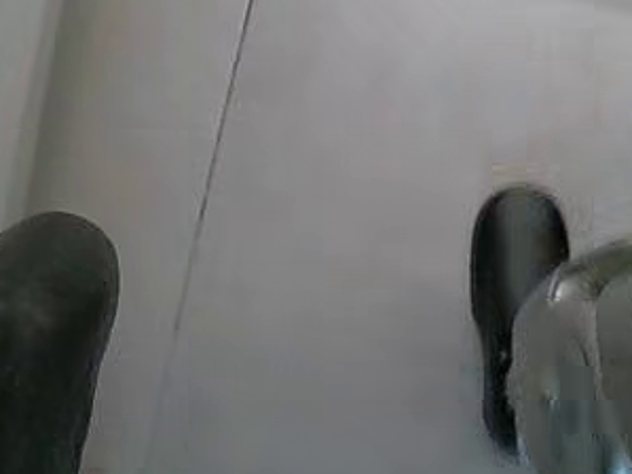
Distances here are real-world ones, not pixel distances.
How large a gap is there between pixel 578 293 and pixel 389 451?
0.35 m

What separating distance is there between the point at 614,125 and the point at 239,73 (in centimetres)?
27.2

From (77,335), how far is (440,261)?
0.56 m

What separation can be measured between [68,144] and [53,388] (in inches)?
23.96

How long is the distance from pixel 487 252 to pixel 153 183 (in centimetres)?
25.3

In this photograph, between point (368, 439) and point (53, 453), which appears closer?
point (53, 453)

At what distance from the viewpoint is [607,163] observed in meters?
0.61

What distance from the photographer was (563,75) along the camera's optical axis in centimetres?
60.7

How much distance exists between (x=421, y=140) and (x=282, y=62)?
0.384 ft

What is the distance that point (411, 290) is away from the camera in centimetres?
63.1

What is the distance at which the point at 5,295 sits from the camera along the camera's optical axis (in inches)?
3.16

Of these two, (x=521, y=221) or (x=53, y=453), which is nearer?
(x=53, y=453)

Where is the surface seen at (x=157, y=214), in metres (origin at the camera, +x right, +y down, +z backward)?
(-0.119, -0.017, -0.653)

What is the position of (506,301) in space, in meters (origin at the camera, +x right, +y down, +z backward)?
(0.132, 0.045, -0.596)

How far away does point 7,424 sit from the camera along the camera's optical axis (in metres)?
0.07

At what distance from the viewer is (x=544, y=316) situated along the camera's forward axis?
345mm

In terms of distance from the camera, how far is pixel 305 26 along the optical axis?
24.71 inches

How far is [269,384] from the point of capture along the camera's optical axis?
0.65m

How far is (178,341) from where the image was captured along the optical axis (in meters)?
0.66

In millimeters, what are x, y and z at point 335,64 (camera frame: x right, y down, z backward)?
(14, -125, -627)
